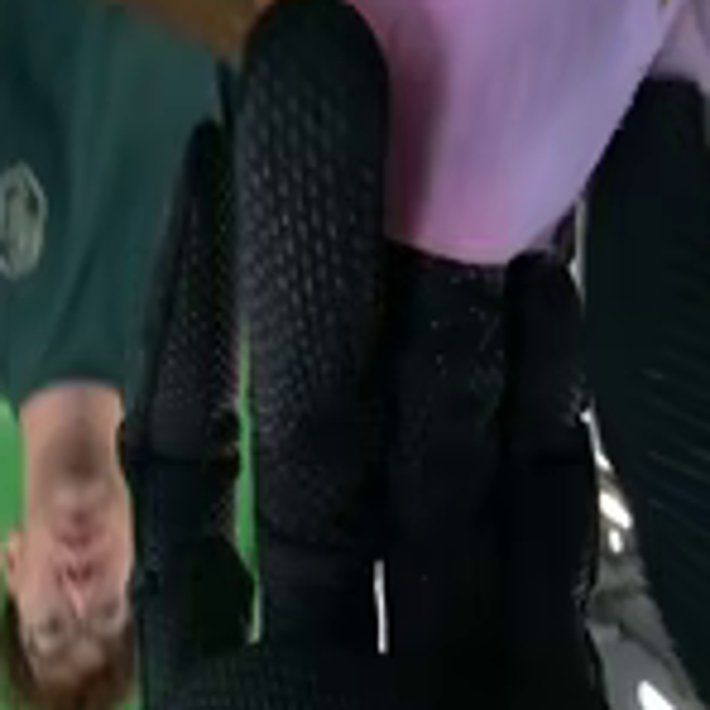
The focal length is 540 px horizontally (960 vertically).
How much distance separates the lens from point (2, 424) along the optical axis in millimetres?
1120

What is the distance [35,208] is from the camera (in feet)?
2.144

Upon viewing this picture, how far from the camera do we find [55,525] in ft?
2.299

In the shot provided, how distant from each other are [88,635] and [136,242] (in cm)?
30.7

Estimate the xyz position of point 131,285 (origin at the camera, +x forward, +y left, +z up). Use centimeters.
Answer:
(74.3, 30.5, 5.3)

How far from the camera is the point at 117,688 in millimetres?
773

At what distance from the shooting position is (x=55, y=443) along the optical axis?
2.365ft

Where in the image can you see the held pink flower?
(501, 69)

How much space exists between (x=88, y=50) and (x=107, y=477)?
1.018 ft

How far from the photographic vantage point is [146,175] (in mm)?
716

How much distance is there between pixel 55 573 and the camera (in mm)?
703

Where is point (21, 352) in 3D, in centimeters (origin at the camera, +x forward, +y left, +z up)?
(69.2, 42.6, 0.1)

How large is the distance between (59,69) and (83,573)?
14.10 inches

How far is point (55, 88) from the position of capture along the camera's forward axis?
0.638 meters
